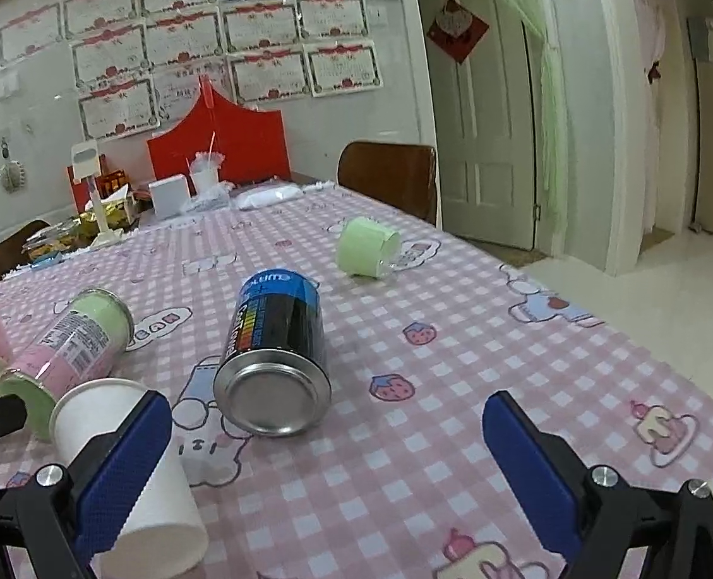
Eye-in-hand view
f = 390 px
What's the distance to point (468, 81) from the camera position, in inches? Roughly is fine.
79 in

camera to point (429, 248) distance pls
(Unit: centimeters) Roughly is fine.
46 cm

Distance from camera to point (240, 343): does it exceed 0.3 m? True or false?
false

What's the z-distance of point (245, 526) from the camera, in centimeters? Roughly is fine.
16 cm

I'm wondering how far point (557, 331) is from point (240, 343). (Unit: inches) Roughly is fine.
9 in

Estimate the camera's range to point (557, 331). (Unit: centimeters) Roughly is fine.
28 cm

